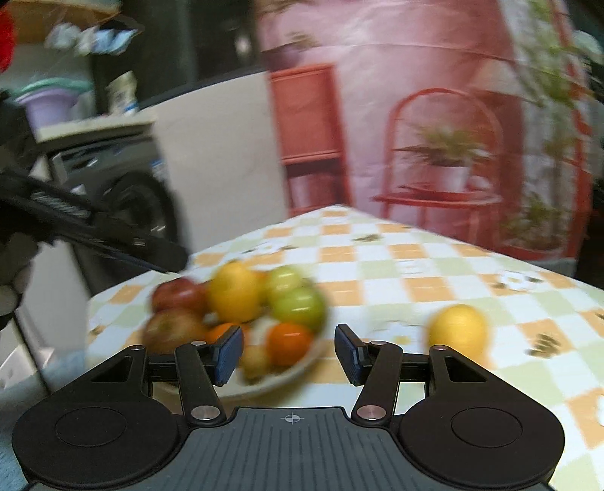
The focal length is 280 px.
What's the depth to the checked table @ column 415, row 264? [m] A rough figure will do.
0.36
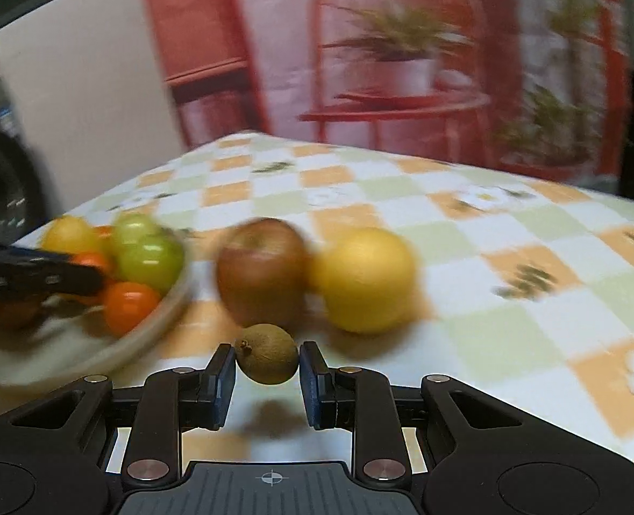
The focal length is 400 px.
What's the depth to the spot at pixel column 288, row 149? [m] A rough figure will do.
0.54
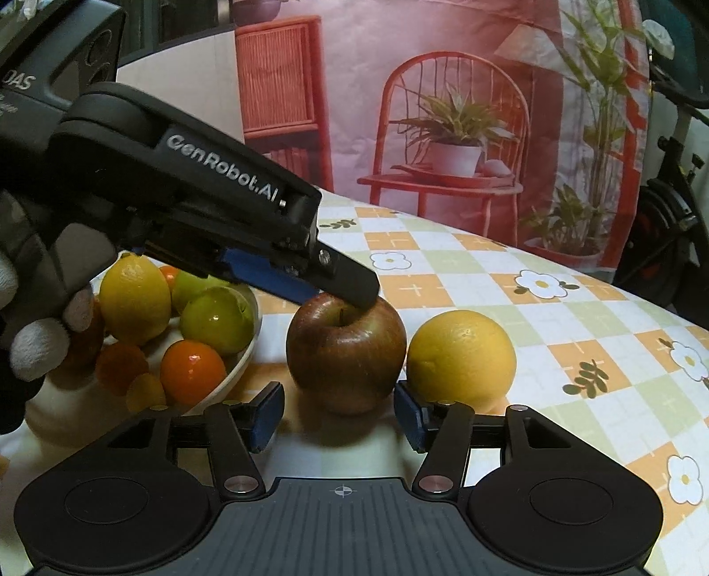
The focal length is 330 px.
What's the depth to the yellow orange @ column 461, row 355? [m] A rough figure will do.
0.14
